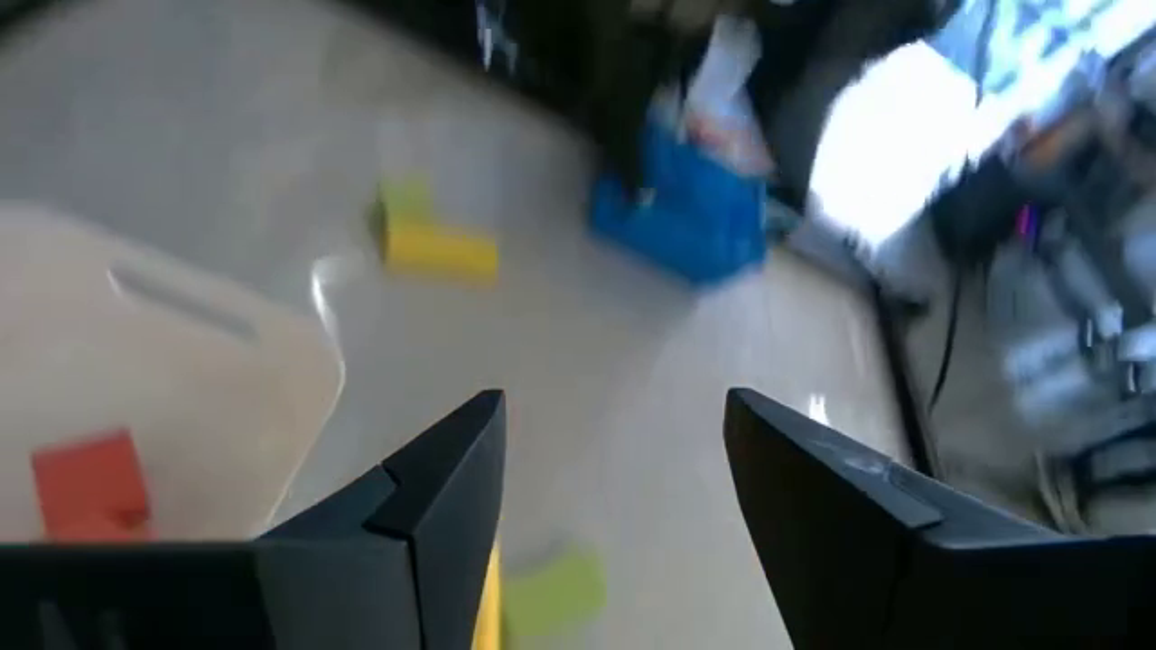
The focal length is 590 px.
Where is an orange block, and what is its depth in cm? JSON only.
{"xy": [91, 481], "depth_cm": 21.0}
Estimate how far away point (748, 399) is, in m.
0.100
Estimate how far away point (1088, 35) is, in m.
3.182
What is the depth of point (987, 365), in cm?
261.0
